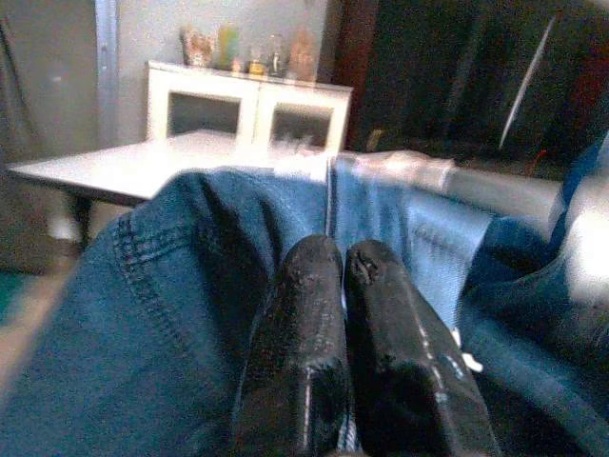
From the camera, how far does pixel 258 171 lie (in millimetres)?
131

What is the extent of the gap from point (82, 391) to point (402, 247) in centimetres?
13.1

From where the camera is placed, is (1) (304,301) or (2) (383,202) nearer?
(1) (304,301)

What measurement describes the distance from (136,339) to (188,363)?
22 millimetres

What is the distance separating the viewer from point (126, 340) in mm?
144

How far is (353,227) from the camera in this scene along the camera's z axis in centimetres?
12.3

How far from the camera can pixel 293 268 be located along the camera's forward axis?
0.238 feet

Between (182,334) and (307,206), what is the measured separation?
7.0 centimetres

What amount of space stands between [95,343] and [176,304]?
0.035 m

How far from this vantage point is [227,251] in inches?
5.26

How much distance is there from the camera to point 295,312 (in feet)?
0.209

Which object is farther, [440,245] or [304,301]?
[440,245]

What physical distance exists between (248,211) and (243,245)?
0.012 metres

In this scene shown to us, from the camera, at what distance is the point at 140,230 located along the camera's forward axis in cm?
14.3

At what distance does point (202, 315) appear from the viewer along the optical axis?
142 mm

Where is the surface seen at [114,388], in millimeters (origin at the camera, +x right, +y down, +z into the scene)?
(-74, 62, 146)

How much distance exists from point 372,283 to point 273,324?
0.021 m

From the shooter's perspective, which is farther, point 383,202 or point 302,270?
point 383,202

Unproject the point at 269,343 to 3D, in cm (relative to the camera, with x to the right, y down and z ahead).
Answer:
(-0.6, 1.9, 6.2)

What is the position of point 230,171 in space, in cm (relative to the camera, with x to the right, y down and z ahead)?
(-2.6, -1.9, 13.1)

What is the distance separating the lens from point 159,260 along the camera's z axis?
0.466ft
